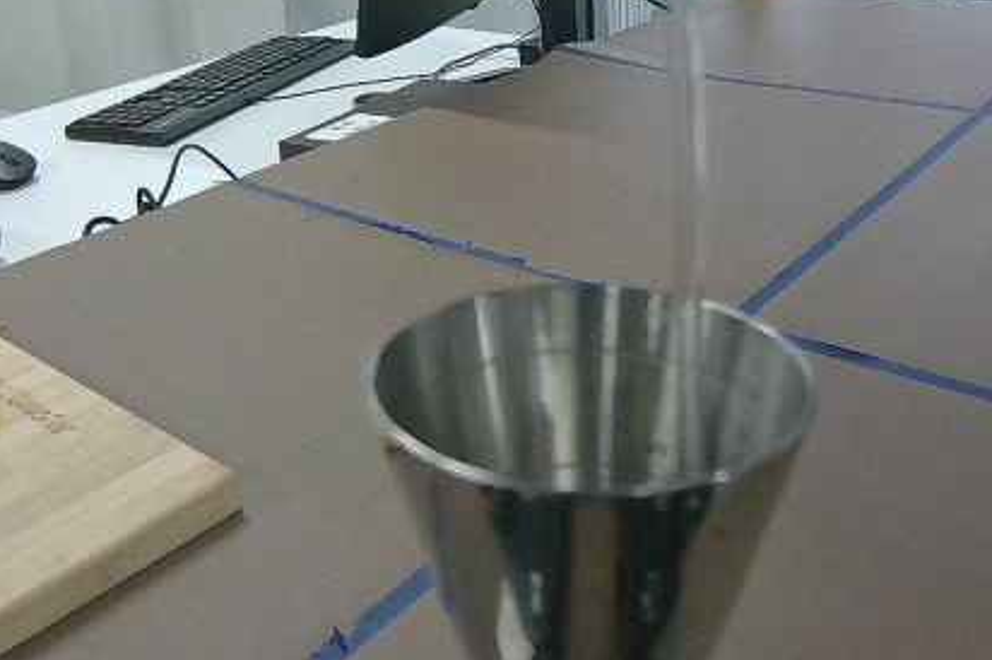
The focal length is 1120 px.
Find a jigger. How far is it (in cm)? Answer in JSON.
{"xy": [593, 439], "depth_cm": 18.5}
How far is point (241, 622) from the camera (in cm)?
38.2
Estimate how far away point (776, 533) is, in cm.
40.8
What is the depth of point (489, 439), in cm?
18.0
